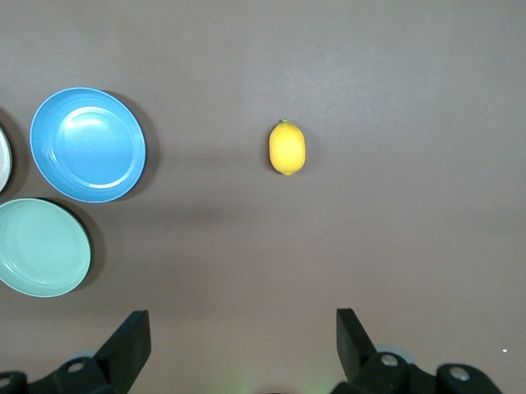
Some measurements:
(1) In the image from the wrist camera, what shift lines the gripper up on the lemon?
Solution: To aim the arm at the lemon, jog it 2.0in right and 4.4in up.
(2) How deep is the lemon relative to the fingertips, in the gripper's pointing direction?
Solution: In the gripper's forward direction, the gap from the tips to the lemon measures 13.9in.
